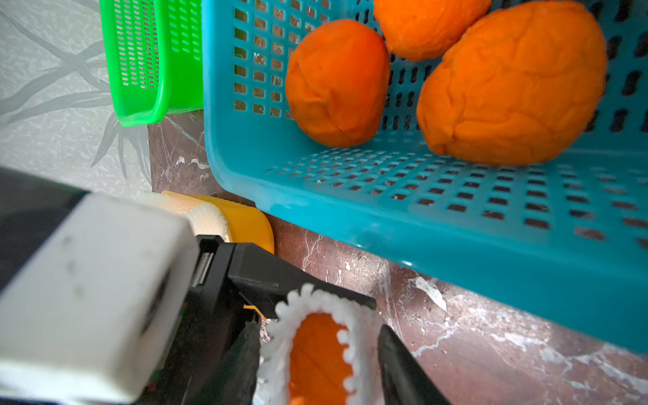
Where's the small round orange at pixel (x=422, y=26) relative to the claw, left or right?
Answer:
Right
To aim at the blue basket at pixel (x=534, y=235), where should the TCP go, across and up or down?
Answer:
5.9 centimeters to the right, then 5.3 centimeters up
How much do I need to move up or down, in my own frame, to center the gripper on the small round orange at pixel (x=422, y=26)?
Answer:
11.1 centimeters up
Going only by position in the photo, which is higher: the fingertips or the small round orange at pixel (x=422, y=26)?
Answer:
The small round orange at pixel (x=422, y=26)
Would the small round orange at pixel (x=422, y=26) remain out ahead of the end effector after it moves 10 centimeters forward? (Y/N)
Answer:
N
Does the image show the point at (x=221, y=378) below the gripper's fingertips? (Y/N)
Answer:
Y
